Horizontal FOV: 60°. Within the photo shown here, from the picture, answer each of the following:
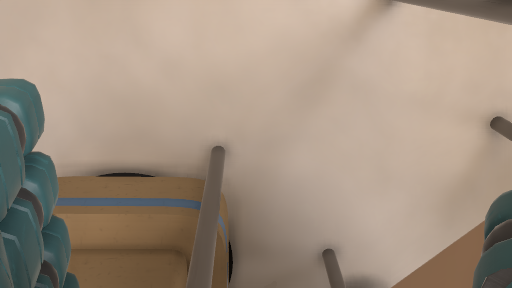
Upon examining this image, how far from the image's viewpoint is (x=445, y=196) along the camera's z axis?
3.750 ft

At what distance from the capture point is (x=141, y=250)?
94.3cm

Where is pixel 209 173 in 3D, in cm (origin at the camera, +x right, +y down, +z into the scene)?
(-9.9, 6.3, 93.7)

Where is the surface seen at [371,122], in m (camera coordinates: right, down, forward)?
(0.279, -0.052, 1.063)

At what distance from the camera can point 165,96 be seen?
1.03 metres

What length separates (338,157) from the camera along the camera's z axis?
1.09m

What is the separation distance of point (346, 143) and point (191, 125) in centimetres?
38.1

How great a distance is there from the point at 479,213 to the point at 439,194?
13.0cm

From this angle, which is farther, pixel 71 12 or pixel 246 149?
pixel 246 149

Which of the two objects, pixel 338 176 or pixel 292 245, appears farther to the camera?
pixel 292 245

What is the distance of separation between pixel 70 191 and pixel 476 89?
3.194 feet

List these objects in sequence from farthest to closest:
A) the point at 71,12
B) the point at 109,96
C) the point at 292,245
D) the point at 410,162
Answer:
1. the point at 292,245
2. the point at 410,162
3. the point at 109,96
4. the point at 71,12

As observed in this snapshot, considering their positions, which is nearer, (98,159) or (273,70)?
(273,70)

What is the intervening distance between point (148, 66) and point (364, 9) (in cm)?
49.9

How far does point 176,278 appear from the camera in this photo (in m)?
0.87

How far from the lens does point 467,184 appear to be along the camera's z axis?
44.55 inches

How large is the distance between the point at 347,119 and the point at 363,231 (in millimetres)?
323

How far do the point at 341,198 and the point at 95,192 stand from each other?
0.60m

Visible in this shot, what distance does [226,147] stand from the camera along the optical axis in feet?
3.54

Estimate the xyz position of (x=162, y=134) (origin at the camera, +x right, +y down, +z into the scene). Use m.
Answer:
(-0.226, -0.023, 1.062)

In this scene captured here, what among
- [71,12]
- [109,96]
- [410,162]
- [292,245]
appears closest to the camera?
[71,12]

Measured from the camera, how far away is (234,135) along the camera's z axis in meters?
1.07

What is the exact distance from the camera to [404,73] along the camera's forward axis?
1021mm
